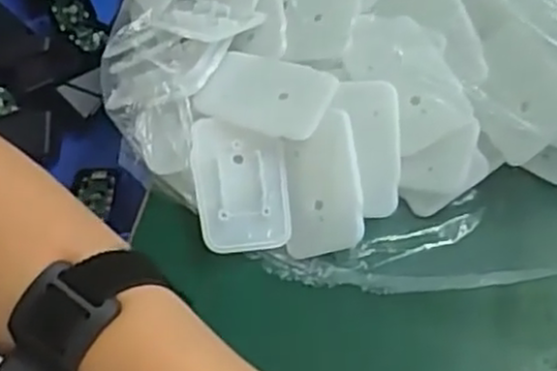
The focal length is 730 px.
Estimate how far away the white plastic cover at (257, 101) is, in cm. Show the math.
Edges: (209, 78), (325, 112)
Real size ≈ 6.0 cm
Size in the image = √((325 - 209)² + (112 - 78)²) = 121 px
Distance from the camera = focal length · real size / size in the image = 730 · 6.0 / 121 = 36.2 cm
